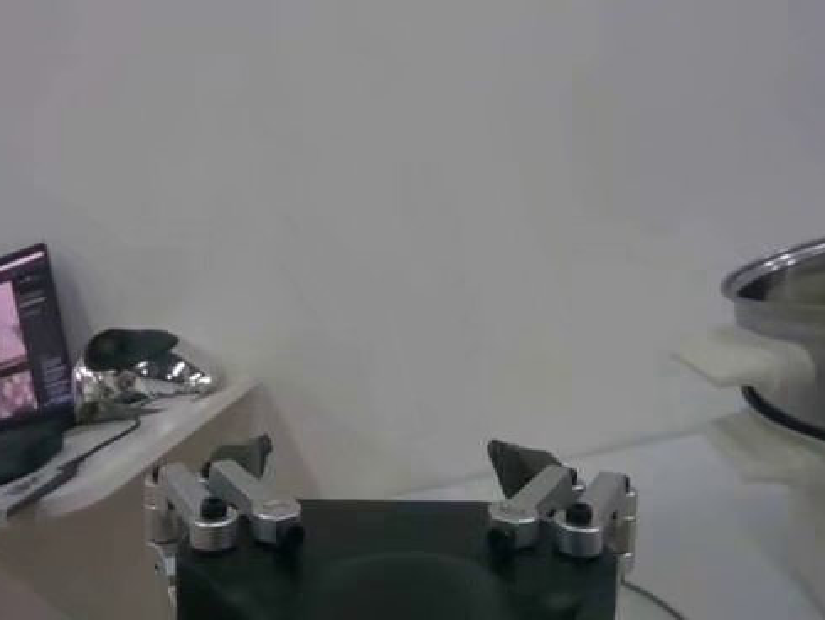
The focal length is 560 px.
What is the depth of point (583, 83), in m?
0.625
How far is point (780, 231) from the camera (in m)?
0.601
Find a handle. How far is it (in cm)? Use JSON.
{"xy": [739, 358], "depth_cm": 30.6}
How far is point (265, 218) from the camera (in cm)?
72.6
